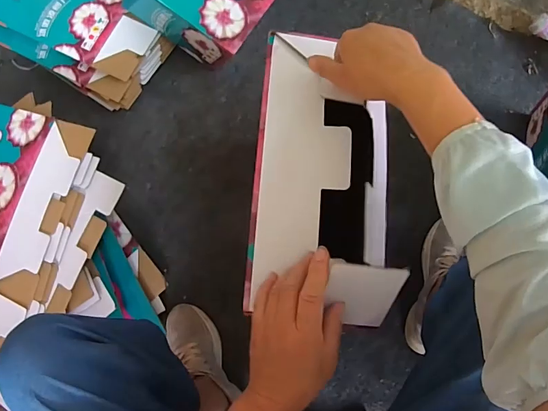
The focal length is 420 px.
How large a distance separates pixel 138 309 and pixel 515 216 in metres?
0.664

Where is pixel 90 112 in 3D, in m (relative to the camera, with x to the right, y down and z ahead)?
(-0.432, -0.218, 0.907)

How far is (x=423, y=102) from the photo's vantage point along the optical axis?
11.62 inches

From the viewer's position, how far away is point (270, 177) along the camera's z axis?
43.5 cm

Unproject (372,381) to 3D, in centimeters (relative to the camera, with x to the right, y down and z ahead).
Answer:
(17.3, 31.0, 68.4)

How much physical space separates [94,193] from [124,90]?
299mm

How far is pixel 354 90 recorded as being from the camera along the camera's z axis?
351 millimetres

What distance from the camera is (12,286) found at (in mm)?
589

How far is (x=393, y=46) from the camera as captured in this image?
12.58 inches

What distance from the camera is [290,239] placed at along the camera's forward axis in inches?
16.51

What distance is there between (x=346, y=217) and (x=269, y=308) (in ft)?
0.412

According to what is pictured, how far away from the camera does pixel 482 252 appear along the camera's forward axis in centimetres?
26.1

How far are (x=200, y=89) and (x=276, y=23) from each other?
0.251m

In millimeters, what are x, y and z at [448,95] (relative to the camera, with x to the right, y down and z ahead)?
(132, -83, 293)

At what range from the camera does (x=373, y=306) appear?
38.0 centimetres

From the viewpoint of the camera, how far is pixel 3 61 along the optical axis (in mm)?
973
